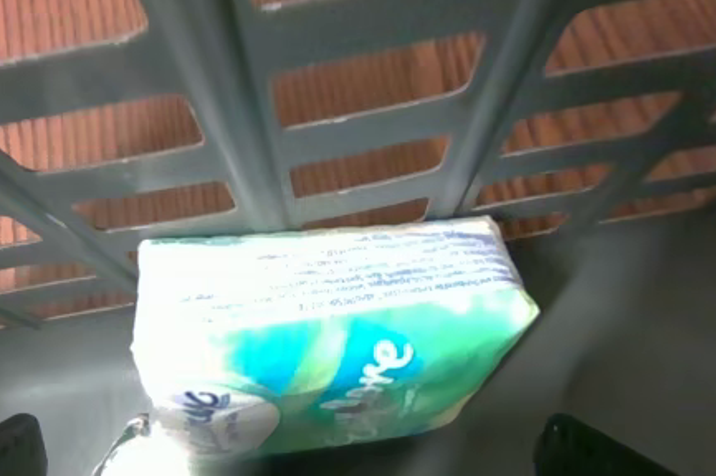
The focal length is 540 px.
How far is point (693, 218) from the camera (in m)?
0.149
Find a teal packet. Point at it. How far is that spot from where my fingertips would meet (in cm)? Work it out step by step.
Where the fingertips would meet: at (280, 448), depth ≈ 9.5 cm
Teal packet: at (323, 337), depth ≈ 9.3 cm
Ahead = object depth − fingertip depth = 9.3 − 9.5 = -0.2 cm
Right of the fingertips ≈ 0.7 cm
Down from the fingertips ≈ -2.0 cm
Total distance = √(ahead² + right² + down²) = √((-0.2)² + 0.7² + (-2.0)²) = 2.1 cm
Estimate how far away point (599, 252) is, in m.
0.149
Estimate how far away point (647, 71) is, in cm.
7.2
